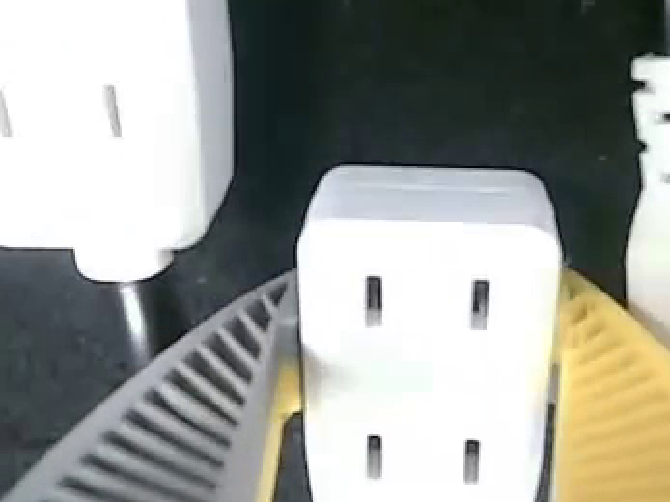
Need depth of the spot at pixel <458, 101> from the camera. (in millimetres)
104mm
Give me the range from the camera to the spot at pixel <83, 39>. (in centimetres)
9cm
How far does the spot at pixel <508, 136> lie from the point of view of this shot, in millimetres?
106mm
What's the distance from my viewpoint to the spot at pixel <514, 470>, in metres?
0.11m
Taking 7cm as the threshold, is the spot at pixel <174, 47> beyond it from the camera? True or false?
true
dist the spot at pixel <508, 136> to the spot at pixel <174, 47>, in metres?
0.04m
